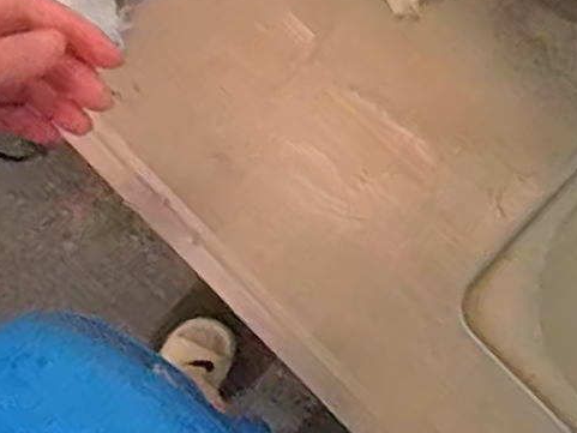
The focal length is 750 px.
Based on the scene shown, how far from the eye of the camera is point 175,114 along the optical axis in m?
0.513

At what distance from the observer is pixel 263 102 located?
1.716 ft

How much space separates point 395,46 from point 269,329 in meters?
0.219

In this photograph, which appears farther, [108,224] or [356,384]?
[108,224]

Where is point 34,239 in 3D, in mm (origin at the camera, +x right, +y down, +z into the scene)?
(-428, 37, 1294)

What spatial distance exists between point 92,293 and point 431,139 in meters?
0.883

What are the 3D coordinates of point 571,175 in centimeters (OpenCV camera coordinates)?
(19.8, -2.8, 51.5)

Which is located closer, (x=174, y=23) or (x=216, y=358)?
(x=174, y=23)

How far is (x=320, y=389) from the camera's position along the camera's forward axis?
518 mm

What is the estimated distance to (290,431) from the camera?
47.79 inches

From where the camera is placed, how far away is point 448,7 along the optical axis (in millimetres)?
533

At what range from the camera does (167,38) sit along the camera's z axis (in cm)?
53.6

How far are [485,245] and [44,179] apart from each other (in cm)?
96.5

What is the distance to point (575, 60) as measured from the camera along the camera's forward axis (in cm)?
52.5

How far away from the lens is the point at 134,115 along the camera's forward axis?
505 millimetres

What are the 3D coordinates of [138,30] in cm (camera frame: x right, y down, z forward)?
(-10.7, -13.4, 53.8)

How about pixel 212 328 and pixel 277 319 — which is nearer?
pixel 277 319

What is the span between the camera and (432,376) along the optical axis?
50.5 centimetres

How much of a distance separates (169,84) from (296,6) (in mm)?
110

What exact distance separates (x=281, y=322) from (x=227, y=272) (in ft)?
0.163

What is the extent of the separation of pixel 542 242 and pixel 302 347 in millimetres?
184
